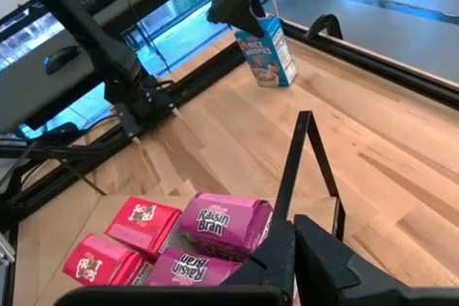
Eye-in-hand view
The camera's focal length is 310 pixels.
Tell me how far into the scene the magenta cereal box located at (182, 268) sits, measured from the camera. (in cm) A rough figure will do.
23 centimetres, roughly.
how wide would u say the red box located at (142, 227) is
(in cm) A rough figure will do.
Probably around 4 centimetres.
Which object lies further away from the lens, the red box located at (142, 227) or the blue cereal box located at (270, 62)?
the blue cereal box
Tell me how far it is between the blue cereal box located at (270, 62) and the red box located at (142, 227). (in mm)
409 millimetres
